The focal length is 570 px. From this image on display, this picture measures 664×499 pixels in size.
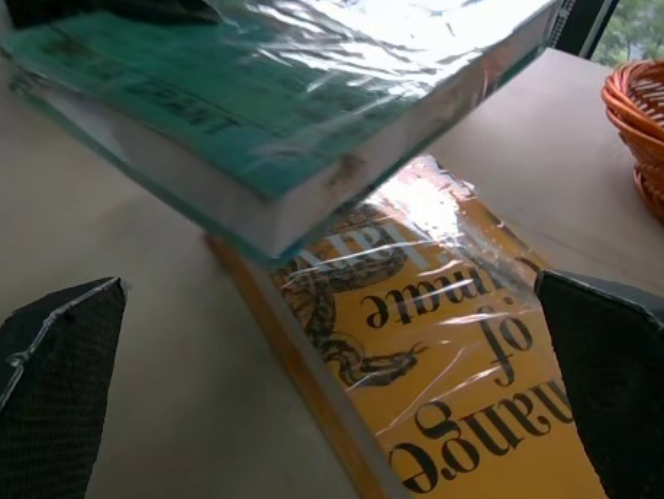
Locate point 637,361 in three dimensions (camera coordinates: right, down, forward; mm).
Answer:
(39, 14, 77)

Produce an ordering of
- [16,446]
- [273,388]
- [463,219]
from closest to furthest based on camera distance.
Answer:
[16,446], [273,388], [463,219]

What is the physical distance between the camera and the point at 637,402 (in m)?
0.08

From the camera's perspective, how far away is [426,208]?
0.985 ft

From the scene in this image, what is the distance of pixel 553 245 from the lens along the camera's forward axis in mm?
326

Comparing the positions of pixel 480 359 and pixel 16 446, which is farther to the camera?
pixel 480 359

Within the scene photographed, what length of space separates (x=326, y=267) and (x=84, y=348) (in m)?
0.17

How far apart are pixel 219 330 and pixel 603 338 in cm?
17.0

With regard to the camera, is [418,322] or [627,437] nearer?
[627,437]

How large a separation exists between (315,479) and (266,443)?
0.067 feet

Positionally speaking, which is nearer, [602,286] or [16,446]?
[16,446]

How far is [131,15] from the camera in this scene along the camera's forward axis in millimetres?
230

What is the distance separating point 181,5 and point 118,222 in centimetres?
10.7

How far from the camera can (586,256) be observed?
32.7 cm

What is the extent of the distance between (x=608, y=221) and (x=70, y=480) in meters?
0.35

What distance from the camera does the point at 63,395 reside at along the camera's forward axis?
73mm

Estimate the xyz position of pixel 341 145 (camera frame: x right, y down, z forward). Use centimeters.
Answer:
(0.2, -2.9, 16.2)

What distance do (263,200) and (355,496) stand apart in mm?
105

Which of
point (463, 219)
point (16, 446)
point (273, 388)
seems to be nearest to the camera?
point (16, 446)

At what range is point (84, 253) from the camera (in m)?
0.25

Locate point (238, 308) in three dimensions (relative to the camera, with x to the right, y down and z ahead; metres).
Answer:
(-0.040, 0.025, 0.242)

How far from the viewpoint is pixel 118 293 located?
96mm

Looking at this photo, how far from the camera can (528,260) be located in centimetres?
28.9
